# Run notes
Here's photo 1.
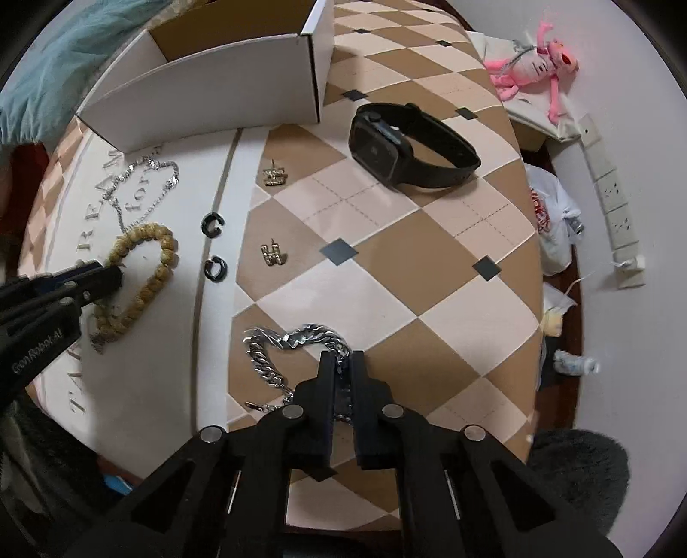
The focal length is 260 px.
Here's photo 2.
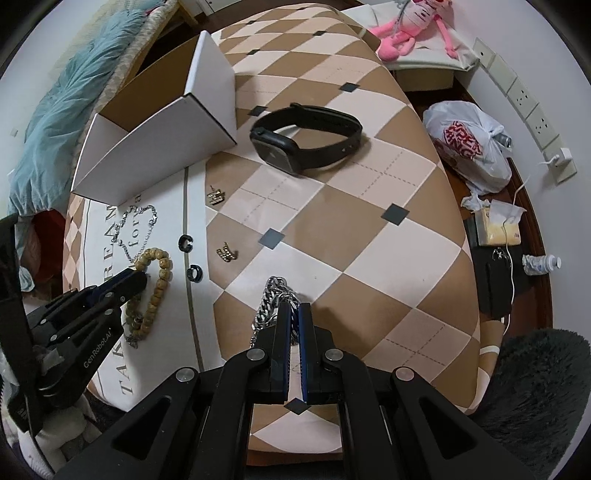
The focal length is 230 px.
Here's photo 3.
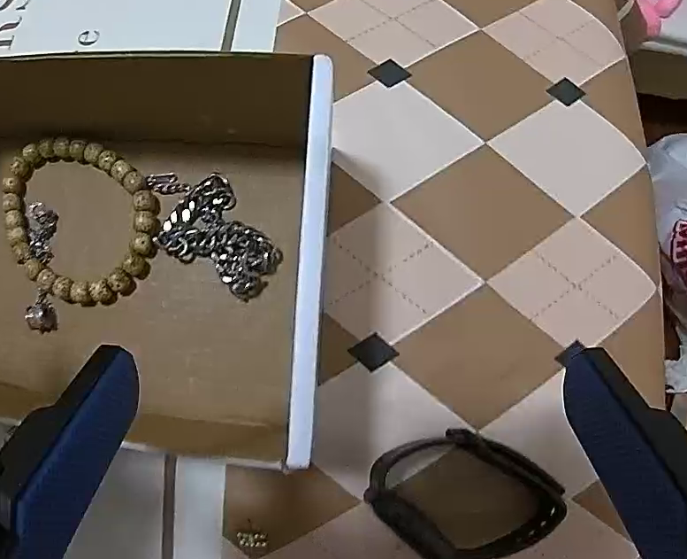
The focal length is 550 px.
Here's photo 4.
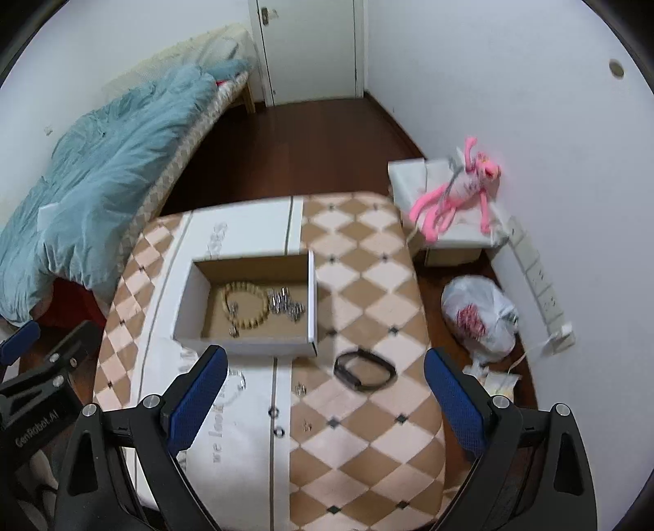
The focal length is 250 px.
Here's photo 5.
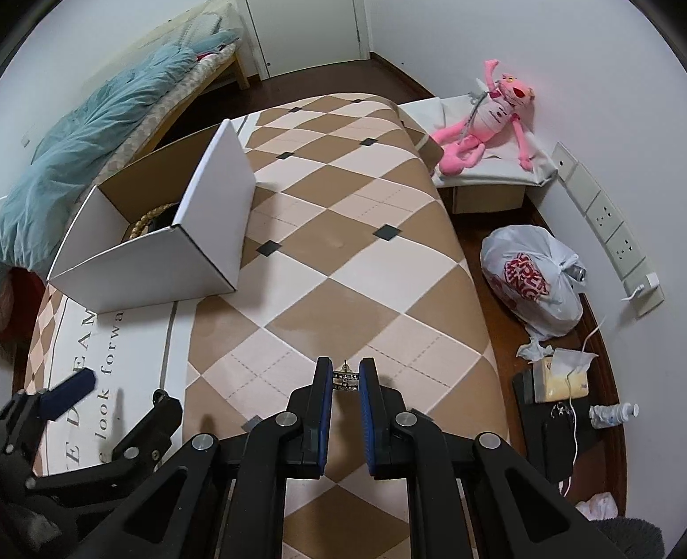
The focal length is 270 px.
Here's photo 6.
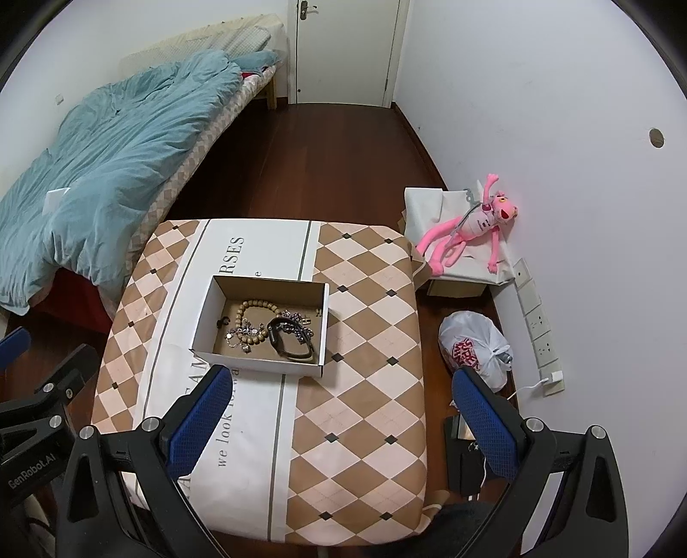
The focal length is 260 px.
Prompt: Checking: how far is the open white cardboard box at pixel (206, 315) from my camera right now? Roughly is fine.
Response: 353 mm

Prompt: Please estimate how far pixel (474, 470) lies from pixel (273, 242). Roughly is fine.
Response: 887 mm

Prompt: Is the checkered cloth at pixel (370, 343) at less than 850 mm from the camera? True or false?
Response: true

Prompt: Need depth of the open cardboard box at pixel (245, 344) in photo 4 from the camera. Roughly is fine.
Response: 267 mm

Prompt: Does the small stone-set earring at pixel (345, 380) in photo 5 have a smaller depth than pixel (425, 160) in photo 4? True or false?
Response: true

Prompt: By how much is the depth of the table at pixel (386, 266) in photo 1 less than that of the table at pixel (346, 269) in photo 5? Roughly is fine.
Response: 37 mm

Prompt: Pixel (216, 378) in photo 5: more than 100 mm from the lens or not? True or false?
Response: true

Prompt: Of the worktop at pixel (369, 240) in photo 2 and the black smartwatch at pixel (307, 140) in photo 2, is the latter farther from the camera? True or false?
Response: true

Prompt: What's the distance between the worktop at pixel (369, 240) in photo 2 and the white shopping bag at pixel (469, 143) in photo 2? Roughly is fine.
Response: 476 mm

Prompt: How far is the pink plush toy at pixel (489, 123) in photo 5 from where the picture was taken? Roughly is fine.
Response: 573 mm

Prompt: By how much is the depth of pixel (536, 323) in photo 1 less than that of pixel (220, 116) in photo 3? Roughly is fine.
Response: 68 mm

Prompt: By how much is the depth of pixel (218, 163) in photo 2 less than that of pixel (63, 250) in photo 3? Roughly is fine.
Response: 37 mm

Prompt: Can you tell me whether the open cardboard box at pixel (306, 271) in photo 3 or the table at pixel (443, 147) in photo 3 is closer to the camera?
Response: the open cardboard box

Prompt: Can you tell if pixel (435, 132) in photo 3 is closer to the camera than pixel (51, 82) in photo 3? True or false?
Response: false

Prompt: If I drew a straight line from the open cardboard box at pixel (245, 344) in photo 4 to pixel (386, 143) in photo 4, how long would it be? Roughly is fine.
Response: 1585 mm

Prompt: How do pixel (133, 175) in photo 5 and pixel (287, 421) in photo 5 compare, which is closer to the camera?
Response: pixel (287, 421) in photo 5

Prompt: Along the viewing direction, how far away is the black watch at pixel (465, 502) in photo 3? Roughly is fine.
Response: 202 mm

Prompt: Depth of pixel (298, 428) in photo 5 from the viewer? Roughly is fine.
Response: 70 mm

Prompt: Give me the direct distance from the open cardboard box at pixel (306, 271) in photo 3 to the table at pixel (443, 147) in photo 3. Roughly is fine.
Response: 110 mm

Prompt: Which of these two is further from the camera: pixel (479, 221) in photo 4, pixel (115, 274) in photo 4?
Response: pixel (479, 221) in photo 4

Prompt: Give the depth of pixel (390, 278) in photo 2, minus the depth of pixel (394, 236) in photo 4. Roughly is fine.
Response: -286 mm

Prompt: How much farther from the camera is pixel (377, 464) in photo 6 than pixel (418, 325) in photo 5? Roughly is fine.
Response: 163 mm

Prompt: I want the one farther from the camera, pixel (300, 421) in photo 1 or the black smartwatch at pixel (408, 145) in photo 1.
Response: the black smartwatch at pixel (408, 145) in photo 1

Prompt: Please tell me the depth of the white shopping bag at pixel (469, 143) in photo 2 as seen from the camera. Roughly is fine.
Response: 356 mm

